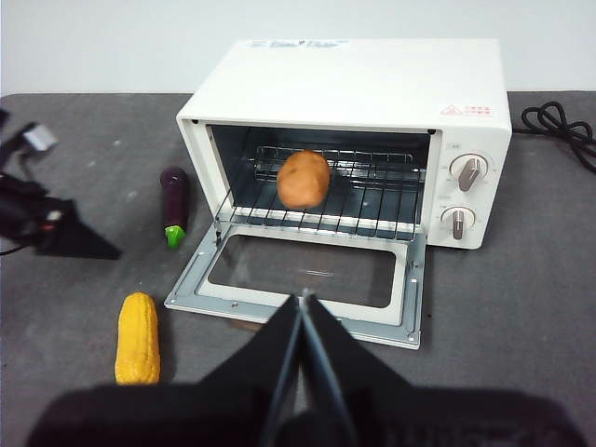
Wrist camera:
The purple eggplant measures 4.0cm across.
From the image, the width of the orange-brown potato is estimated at 6.5cm.
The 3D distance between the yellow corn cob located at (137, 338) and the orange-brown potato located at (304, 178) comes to 26.1cm.
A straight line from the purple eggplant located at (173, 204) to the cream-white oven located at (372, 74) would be 34.6cm long.
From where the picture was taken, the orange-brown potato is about 49.4cm away.
